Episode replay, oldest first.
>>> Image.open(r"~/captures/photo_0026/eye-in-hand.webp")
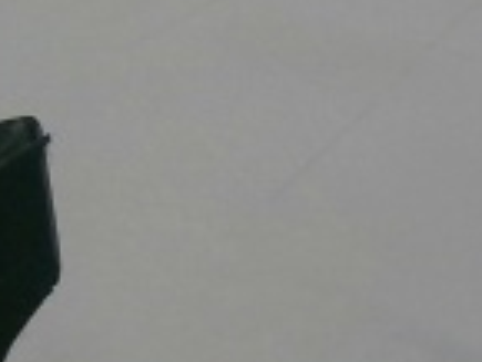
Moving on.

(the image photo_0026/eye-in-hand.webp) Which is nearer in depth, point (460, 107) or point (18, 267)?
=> That would be point (18, 267).
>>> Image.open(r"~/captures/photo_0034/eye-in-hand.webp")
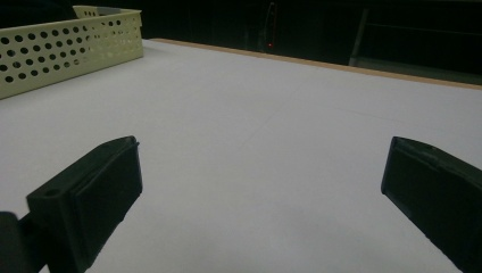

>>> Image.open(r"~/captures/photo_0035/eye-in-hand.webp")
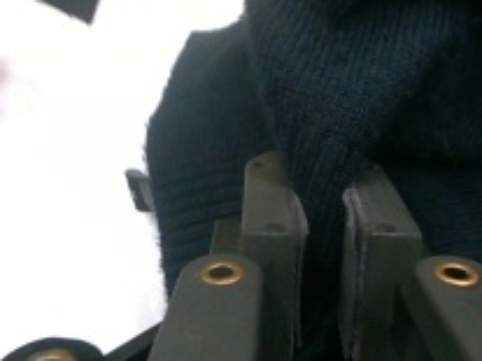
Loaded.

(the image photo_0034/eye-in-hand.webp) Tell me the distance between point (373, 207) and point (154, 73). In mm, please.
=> The distance is about 370 millimetres.
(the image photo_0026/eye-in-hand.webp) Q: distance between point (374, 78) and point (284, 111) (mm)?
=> Around 47 millimetres, point to point.
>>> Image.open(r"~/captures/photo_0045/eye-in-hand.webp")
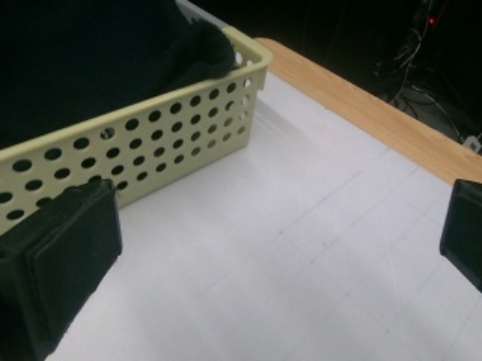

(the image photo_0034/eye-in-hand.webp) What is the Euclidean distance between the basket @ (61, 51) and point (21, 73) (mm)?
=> About 59 millimetres, straight-line.
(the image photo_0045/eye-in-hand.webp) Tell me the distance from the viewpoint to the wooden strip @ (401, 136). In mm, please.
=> Roughly 343 millimetres.
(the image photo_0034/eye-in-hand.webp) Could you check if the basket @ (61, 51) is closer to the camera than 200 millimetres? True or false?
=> false
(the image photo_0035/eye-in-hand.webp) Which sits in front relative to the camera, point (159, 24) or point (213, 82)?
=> It looks like point (213, 82) is nearer.
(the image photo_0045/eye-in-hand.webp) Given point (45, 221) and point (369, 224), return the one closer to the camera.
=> Point (45, 221) is closer.
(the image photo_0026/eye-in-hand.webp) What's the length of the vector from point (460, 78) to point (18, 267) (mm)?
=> It's about 253 millimetres.
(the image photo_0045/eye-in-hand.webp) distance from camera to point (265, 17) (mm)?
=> I'd say 1282 millimetres.
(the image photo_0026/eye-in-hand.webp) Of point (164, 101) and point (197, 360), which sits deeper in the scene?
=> Point (164, 101), I'd say.
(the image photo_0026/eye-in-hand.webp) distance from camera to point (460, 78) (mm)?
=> Its depth is about 300 millimetres.
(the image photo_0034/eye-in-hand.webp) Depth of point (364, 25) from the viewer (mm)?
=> It's 1434 millimetres away.
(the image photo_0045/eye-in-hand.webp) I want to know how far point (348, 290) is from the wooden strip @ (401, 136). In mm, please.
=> Estimated: 208 millimetres.
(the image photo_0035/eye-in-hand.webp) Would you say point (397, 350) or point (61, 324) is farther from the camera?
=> Looks like point (61, 324).
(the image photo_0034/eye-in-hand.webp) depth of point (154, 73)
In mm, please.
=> Maybe 411 millimetres.
